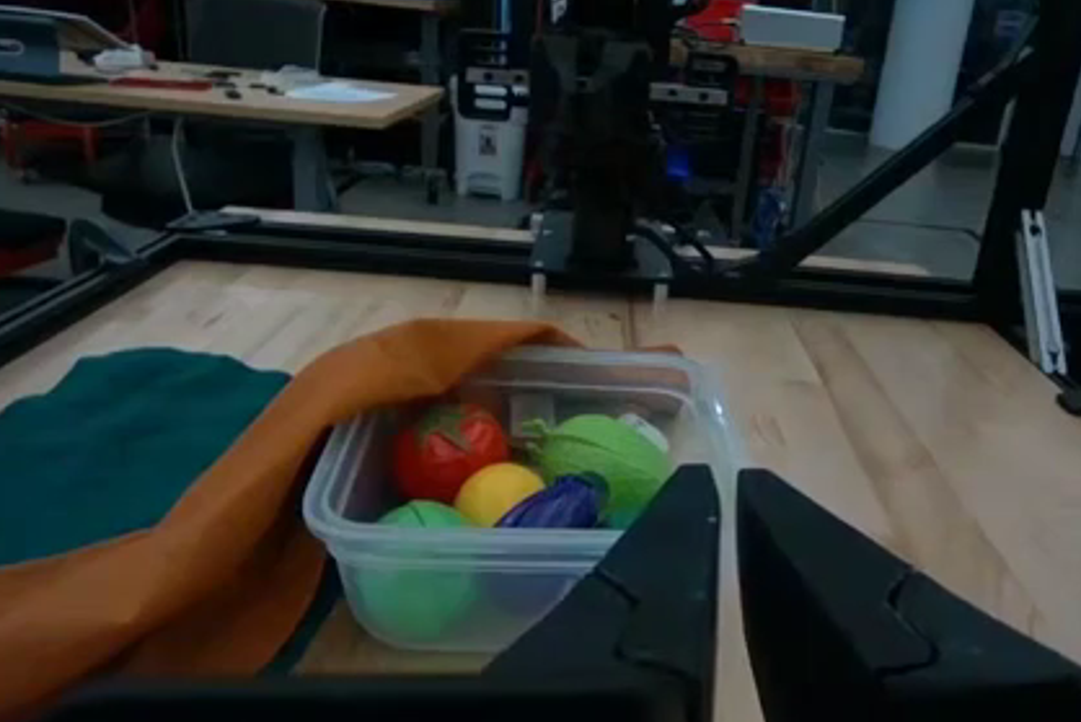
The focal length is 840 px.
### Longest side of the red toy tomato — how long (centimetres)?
5.4 centimetres

